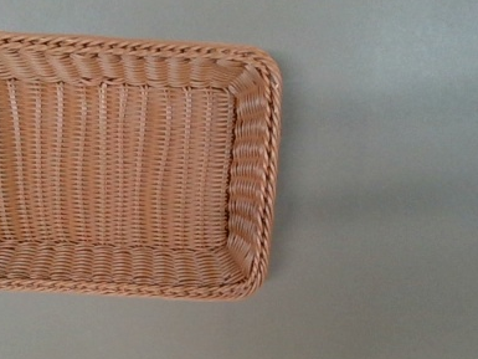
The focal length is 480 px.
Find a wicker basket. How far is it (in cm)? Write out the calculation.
Position in the image: (90, 42)
Opposite edges: (82, 291), (95, 38)
Apparent size = √((95 - 82)² + (291 - 38)²) = 253 px
True size ≈ 24.4 cm
Distance = focal length × true size / apparent size = 480 × 24.4 / 253 = 46.3 cm
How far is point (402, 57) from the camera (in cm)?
49.4
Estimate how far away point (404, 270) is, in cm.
55.3
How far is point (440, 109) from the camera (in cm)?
50.8
